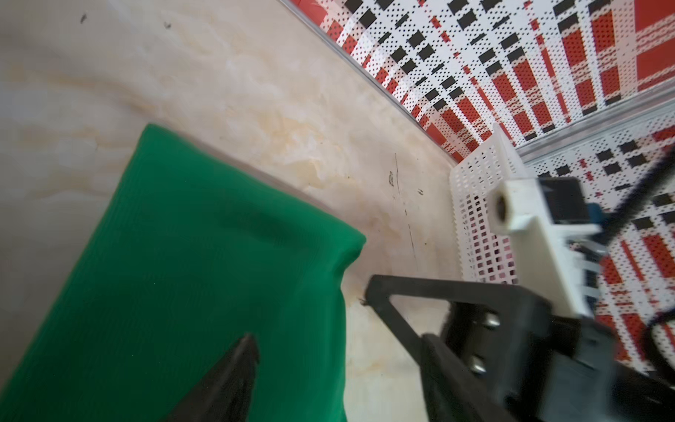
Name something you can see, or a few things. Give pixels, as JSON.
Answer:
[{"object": "green cloth", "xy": [207, 257]}]

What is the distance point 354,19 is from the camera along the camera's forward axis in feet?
1.235

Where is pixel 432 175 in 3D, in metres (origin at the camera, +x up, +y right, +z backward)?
(0.058, 0.167, -0.439)

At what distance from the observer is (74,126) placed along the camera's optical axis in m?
0.127

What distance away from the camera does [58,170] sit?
0.387 feet

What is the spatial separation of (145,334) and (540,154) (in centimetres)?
74.9

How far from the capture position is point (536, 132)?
0.562 metres

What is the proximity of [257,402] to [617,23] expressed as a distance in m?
0.629

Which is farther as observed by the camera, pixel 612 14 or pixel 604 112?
pixel 604 112

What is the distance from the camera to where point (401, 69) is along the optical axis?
1.466ft

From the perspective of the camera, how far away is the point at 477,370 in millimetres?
118

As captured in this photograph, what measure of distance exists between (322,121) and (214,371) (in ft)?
0.790

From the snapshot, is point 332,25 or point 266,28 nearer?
point 266,28

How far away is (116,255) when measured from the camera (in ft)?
0.382

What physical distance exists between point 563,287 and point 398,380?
159mm

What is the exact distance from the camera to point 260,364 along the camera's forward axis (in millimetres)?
147

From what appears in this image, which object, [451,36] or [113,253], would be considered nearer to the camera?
[113,253]

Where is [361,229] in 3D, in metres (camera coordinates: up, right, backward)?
(-0.018, 0.025, -0.259)
